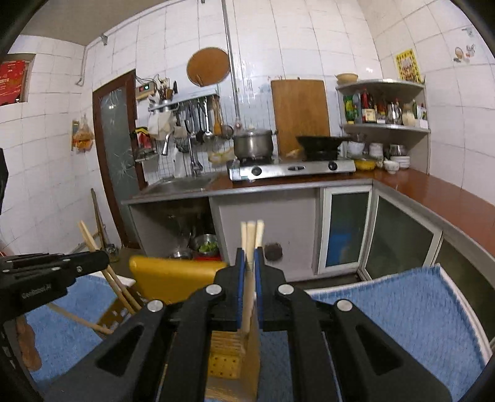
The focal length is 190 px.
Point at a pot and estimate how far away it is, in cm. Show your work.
Pixel: (251, 144)
Edge pixels: (233, 145), (272, 142)
Apparent size = sqrt((272 - 233)^2 + (145 - 142)^2) = 39 px
True size: about 23.3 cm
Depth = focal length * true size / apparent size = 190 * 23.3 / 39 = 113.5 cm
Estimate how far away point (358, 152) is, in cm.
121.4
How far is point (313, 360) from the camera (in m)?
0.04
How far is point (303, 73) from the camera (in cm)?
121.2
